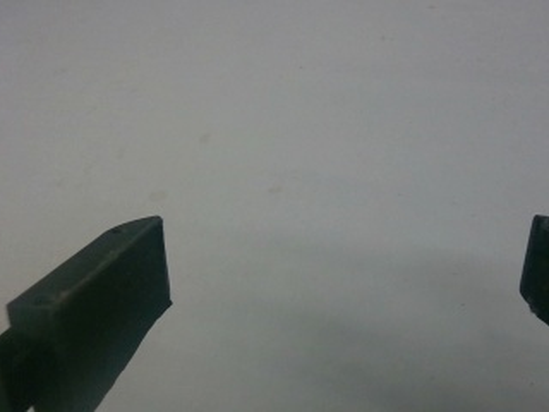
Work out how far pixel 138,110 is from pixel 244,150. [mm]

Roughly 87 millimeters.

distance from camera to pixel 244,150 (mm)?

Roughly 207 millimeters.

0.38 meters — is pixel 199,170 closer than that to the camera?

Yes.

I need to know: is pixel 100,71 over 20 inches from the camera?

No.

